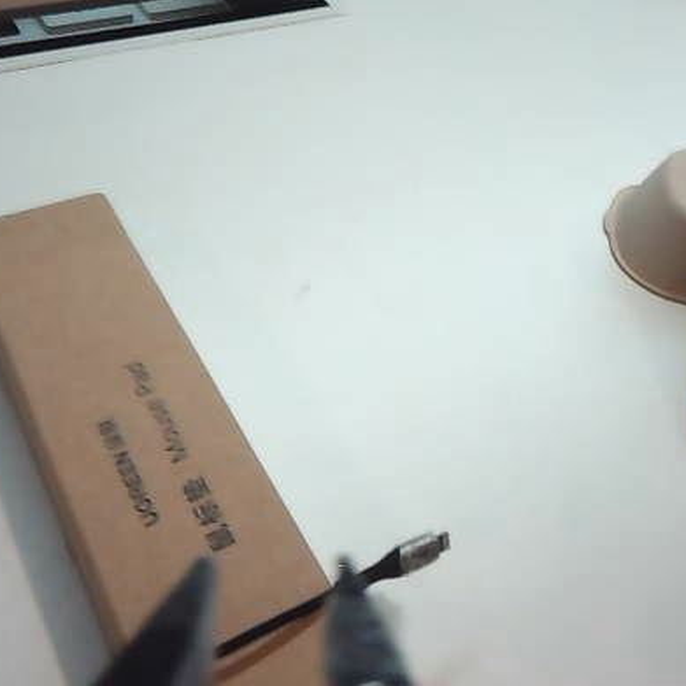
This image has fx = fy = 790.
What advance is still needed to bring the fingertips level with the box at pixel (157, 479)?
about 146 mm

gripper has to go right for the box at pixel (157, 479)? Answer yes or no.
no

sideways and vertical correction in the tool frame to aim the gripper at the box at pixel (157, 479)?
62 mm left, 124 mm down

